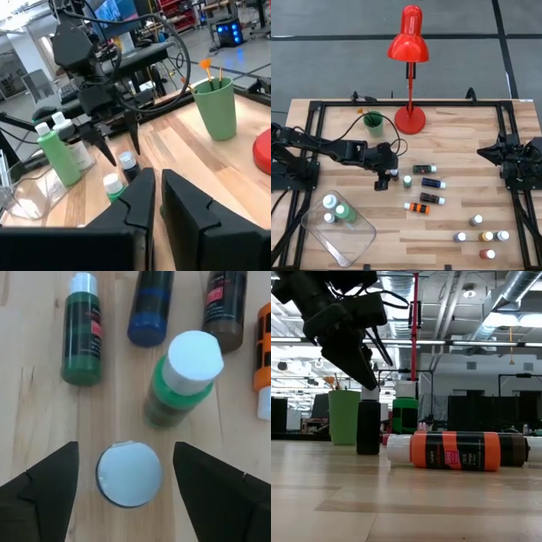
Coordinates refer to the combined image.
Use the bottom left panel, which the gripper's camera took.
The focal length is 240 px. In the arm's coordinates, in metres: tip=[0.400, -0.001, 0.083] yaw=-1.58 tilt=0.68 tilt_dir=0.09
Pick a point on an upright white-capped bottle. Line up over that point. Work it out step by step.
Upright white-capped bottle: at (129, 474)
Spot straight below the gripper: (131, 451)
Error right in the image ~ -0.001 m
Error up in the image ~ -0.010 m
Image right, in the arm's axes = (cos(yaw), sin(yaw)) = (cos(-1.58), sin(-1.58)) = (-0.009, -1.000)
Image up, in the arm's axes = (-sin(yaw), cos(yaw)) = (1.000, -0.009)
Move = error right * image right + error up * image up = -0.001 * (-0.009, -1.000) + (-0.010) * (1.000, -0.009) = (-0.010, 0.001) m
Goal = tip + move = (0.400, -0.001) + (-0.010, 0.001) = (0.390, 0.000) m
Distance to move = sqrt((-0.010)**2 + 0.001**2) = 0.010 m
Already lined up (within 0.02 m)? 0.010 < 0.02, so yes
